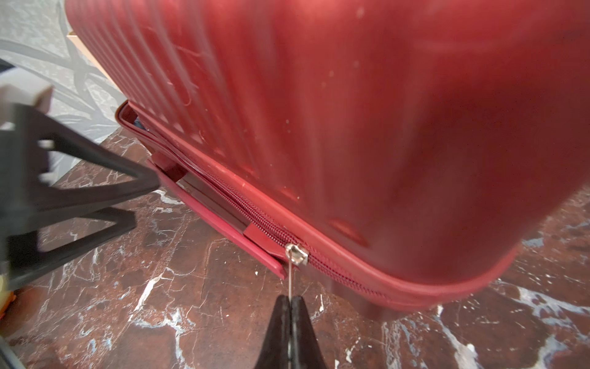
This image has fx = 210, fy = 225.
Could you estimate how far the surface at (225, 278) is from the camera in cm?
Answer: About 24.8 centimetres.
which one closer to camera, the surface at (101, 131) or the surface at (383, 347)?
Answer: Looks like the surface at (383, 347).
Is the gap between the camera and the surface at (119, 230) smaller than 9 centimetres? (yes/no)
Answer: no
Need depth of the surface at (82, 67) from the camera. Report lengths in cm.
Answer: The surface at (82, 67) sits about 50.4 centimetres away.
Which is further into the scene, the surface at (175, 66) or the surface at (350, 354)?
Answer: It would be the surface at (350, 354).
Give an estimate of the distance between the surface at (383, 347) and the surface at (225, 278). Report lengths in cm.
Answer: About 17.4 centimetres apart.
